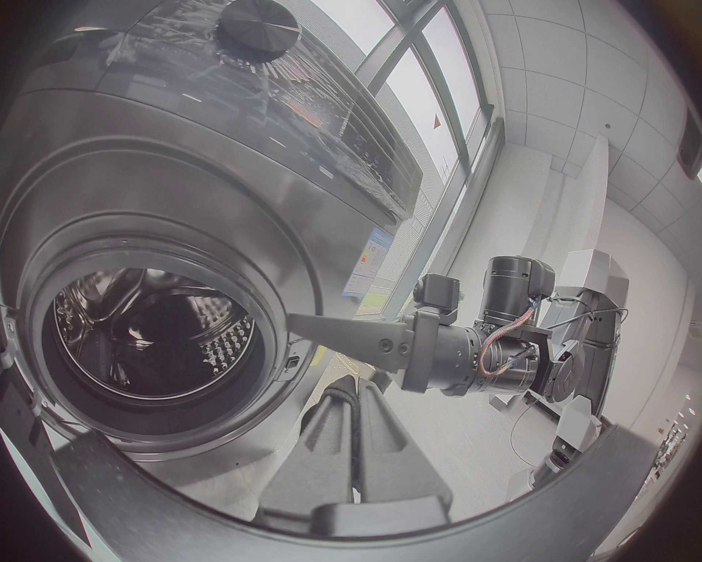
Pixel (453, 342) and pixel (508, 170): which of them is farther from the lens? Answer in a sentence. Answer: When pixel (453, 342) and pixel (508, 170) are compared by camera distance, the farther is pixel (508, 170).
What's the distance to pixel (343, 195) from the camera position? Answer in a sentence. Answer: Pixel (343, 195) lies at roughly 0.6 feet from the camera.
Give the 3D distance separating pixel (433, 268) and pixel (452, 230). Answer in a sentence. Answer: The direct distance between pixel (433, 268) and pixel (452, 230) works out to 1.5 feet.
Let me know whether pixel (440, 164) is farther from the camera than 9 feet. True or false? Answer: false
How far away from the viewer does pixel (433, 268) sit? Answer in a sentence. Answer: Looking through the camera, pixel (433, 268) is about 6.4 feet away.
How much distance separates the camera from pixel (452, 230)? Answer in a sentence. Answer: The camera is separated from pixel (452, 230) by 6.1 feet.
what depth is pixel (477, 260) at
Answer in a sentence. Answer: The distance between the camera and pixel (477, 260) comes out to 6.3 feet.
